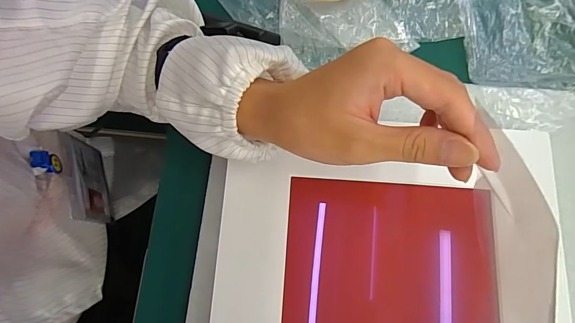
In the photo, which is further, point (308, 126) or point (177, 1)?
point (177, 1)

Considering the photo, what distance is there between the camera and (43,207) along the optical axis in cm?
37.2

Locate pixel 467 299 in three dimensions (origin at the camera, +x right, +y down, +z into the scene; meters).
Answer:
(0.155, 0.119, 0.301)

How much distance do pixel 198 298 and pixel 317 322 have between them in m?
0.11

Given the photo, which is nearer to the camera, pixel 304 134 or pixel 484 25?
pixel 304 134

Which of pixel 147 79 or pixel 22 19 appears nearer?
pixel 22 19

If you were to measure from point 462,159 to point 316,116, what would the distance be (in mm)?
75

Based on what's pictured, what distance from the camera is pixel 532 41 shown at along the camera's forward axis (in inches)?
12.98

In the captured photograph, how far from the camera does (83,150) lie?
1.293 feet

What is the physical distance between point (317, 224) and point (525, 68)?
0.24m

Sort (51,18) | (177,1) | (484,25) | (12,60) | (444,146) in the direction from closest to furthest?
(444,146) < (12,60) < (51,18) < (177,1) < (484,25)

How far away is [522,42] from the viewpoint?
32.8cm

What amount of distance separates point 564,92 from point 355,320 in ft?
0.88

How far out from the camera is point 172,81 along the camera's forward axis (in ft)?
0.77

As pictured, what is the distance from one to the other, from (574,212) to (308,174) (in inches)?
8.64

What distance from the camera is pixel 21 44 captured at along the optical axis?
0.21 metres

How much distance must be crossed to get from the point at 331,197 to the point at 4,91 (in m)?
0.27

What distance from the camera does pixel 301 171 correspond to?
0.870 ft

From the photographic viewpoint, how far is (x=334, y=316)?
0.31 m

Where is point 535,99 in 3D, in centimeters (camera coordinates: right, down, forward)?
(21.3, -5.3, 30.0)

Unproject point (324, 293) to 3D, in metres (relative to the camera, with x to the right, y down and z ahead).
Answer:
(0.035, 0.123, 0.325)

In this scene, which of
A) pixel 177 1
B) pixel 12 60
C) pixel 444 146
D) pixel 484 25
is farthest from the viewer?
pixel 484 25

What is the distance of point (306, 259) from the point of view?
0.34 meters
